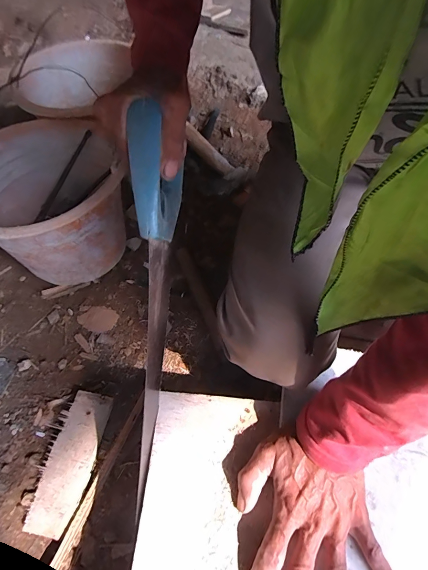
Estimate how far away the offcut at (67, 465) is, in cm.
45.5
